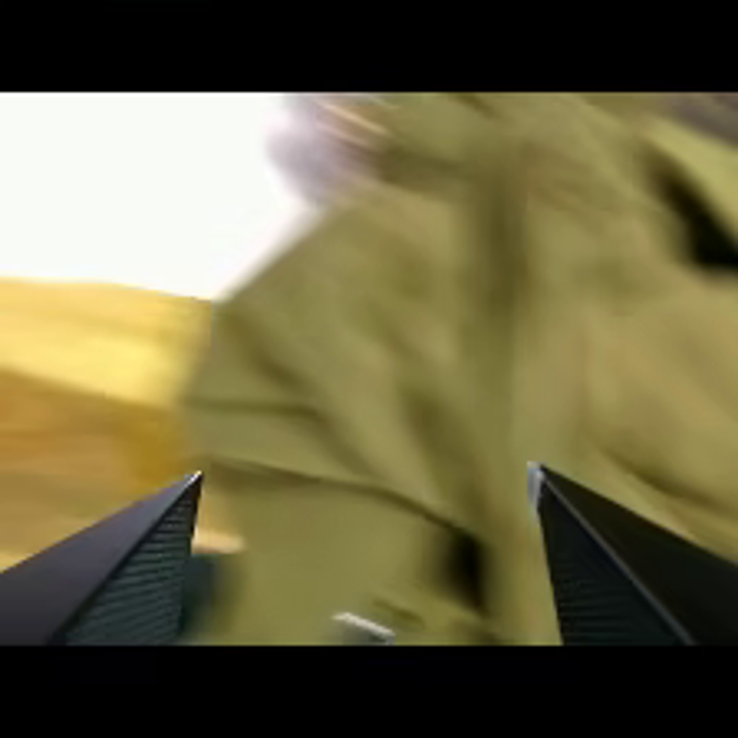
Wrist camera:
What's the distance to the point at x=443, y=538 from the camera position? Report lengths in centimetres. Looks like 34.5 centimetres.
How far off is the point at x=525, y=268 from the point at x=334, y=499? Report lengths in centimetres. About 14.1 centimetres apart.
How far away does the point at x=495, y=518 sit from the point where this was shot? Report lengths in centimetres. About 33.0 centimetres from the camera.
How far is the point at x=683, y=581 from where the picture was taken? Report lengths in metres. About 0.082 metres.
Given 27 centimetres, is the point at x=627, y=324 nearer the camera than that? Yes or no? no
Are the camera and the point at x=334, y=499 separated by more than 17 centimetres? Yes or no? yes
